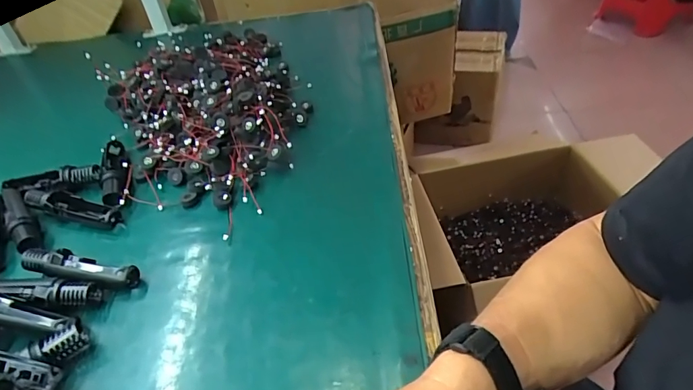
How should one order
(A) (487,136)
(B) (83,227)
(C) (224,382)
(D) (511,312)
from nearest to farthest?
(D) (511,312), (C) (224,382), (B) (83,227), (A) (487,136)

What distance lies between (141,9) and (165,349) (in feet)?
2.46

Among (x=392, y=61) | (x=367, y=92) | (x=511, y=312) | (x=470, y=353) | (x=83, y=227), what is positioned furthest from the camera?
(x=392, y=61)

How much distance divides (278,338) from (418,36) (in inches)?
39.39

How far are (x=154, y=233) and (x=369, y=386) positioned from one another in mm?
292

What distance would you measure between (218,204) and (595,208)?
3.998ft

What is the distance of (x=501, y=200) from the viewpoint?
129.6 centimetres

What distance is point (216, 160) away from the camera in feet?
1.76

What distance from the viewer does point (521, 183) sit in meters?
1.29

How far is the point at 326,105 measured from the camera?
2.136 feet

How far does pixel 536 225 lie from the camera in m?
1.19

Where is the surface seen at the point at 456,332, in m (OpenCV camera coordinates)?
(0.074, 0.093, 0.298)

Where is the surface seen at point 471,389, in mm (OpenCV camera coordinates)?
(74, 115, 261)

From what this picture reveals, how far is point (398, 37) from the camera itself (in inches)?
46.41

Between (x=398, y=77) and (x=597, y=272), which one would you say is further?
(x=398, y=77)

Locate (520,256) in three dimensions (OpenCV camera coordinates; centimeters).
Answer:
(45.5, 16.0, 115.4)

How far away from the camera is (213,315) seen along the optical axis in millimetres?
406

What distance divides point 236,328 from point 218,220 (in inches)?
5.49

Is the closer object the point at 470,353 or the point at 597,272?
the point at 470,353

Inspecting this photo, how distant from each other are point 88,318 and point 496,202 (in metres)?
1.11

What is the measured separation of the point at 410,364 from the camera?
1.152ft

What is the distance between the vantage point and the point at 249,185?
0.51m
